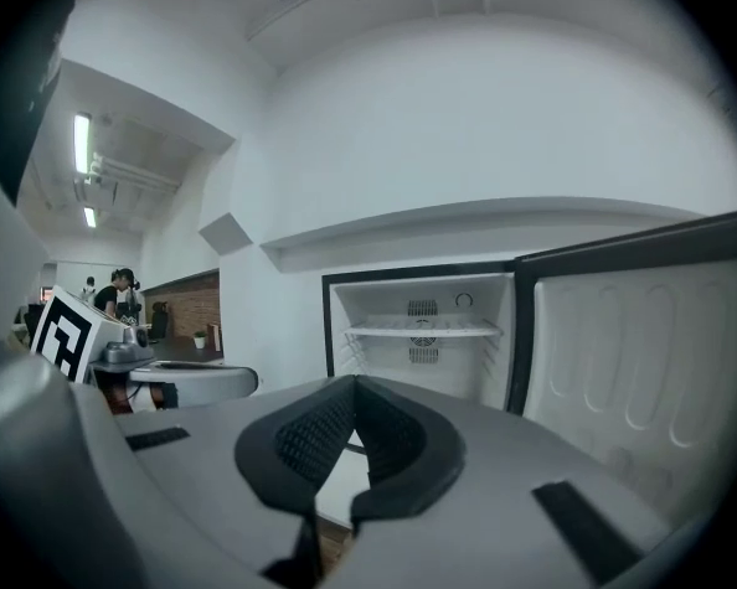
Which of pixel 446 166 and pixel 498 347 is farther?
pixel 446 166

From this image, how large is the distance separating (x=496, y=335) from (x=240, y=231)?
1132 millimetres

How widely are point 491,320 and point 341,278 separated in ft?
1.203

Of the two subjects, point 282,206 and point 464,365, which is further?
point 282,206

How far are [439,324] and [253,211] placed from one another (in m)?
1.028

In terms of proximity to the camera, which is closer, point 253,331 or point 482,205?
point 482,205

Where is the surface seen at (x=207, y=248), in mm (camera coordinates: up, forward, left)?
(364, 1204, 1303)

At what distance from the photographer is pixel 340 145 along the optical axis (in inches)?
27.71

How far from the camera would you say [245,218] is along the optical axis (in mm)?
813

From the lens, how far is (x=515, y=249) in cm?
62.8

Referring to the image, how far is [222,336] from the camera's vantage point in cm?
102.1

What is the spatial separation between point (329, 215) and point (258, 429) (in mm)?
790

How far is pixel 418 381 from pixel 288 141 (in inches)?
51.63

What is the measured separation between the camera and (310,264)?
3.146ft

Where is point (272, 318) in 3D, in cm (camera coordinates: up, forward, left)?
(-13.7, 98.4, 54.3)

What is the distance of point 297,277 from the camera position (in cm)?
99.4

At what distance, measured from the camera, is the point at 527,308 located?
0.790ft

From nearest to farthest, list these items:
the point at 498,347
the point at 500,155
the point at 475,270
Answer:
the point at 475,270, the point at 498,347, the point at 500,155

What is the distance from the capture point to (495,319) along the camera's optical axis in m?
0.373

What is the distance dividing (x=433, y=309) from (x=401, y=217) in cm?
37.9

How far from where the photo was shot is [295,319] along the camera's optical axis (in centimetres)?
100.1

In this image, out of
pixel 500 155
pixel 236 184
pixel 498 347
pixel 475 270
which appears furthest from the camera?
pixel 236 184

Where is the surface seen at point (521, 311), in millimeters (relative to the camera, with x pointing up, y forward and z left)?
(-30, 254, -244)
